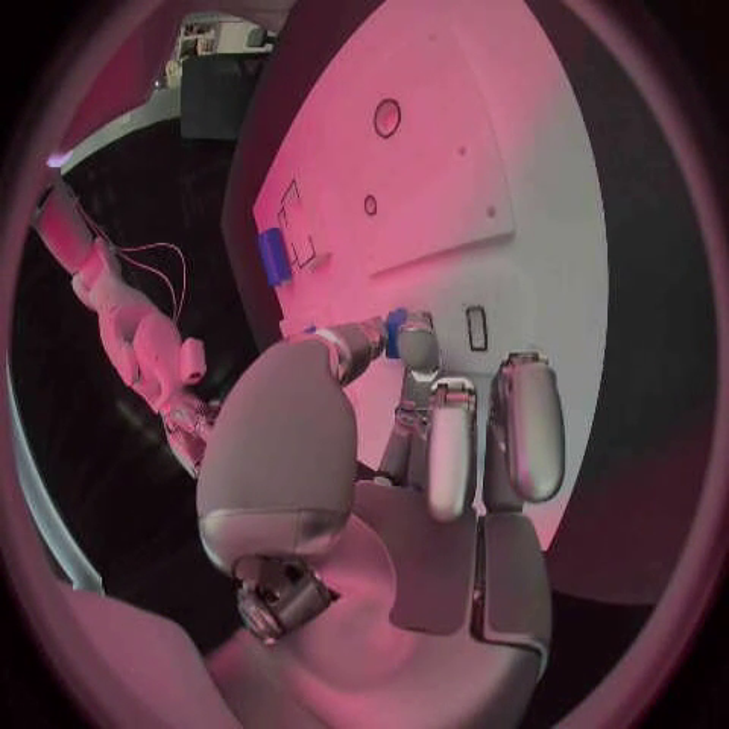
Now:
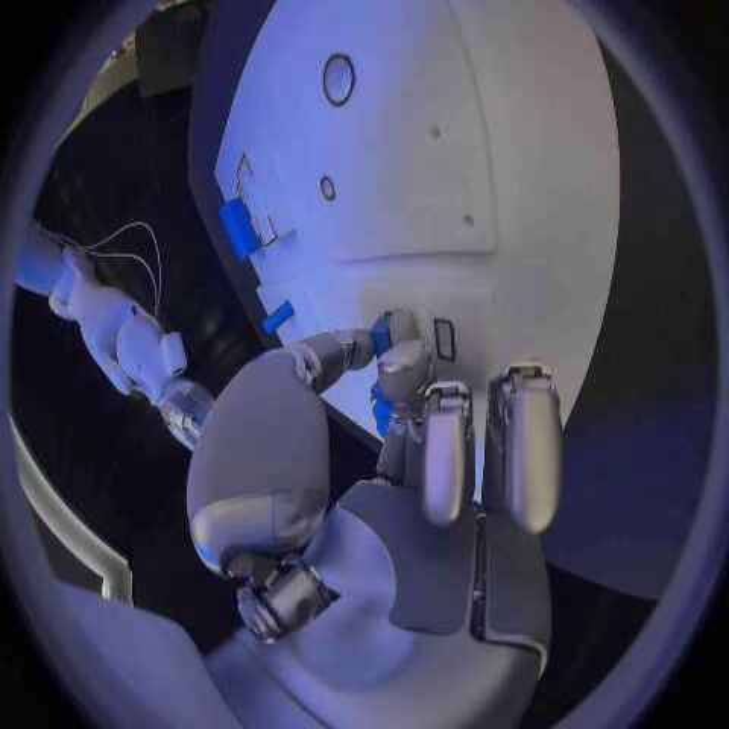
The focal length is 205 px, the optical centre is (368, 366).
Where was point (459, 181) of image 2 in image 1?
[481, 184]
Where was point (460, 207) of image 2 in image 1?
[483, 203]
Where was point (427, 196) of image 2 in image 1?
[457, 199]
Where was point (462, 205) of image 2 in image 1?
[484, 201]
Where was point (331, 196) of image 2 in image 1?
[373, 212]
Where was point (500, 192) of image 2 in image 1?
[511, 189]
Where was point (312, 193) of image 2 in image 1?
[354, 212]
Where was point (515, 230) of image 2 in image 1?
[525, 216]
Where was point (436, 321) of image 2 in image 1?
[468, 310]
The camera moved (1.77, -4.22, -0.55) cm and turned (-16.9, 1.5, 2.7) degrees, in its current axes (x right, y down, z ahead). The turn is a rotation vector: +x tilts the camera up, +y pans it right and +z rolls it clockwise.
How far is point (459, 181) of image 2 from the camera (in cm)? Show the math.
Match in image 1: (481, 184)
Lens distortion: too large to triangulate
Estimated depth ≈ 6.2 cm
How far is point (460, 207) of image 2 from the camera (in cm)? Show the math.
Match in image 1: (483, 203)
Lens distortion: too large to triangulate
Estimated depth ≈ 6.8 cm
